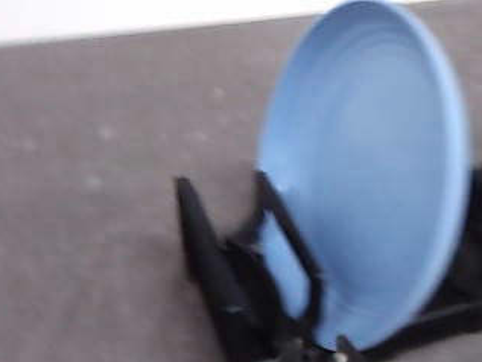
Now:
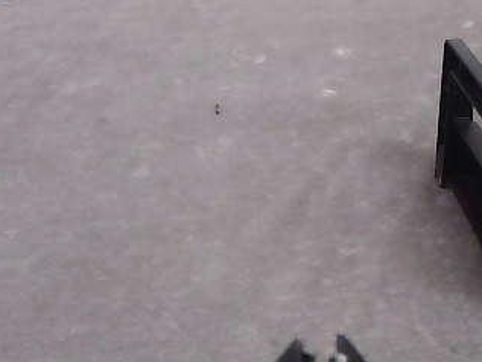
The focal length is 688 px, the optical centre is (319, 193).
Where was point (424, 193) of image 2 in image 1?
[176, 290]
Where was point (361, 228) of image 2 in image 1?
[122, 333]
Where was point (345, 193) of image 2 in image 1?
[110, 298]
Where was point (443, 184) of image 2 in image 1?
[190, 280]
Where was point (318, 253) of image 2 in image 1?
out of view
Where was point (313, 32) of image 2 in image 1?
[80, 108]
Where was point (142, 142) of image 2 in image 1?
out of view
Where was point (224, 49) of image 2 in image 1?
out of view
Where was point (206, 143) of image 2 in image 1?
out of view
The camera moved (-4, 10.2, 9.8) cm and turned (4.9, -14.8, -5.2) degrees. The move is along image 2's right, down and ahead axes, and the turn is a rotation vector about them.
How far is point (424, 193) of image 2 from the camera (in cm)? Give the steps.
Same point in image 1: (176, 290)
Lens distortion: small
Without the rotation = (176, 290) rotated by (-4.9, 14.8, 5.2) degrees = (344, 343)
Parallax in y = 343 - 193 = 150 px
Pixels from centre = 343 - 193 = 150 px
Depth = (focal length * move down - pixels from centre * move ahead) / parallax = (688 * 10.2 - 150 * 9.8) / 150 = (7017.6 - 1470) / 150 = 5547.6 / 150 = 37.0 cm
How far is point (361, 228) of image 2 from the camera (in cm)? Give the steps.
Same point in image 1: (122, 333)
Lens distortion: small
Without the rotation = (122, 333) rotated by (-4.9, 14.8, 5.2) degrees = (289, 378)
Parallax in y = 378 - 228 = 150 px
Pixels from centre = 378 - 193 = 185 px
Depth = (focal length * move down - pixels from centre * move ahead) / parallax = (688 * 10.2 - 185 * 9.8) / 150 = (7017.6 - 1813) / 150 = 5204.6 / 150 = 34.7 cm
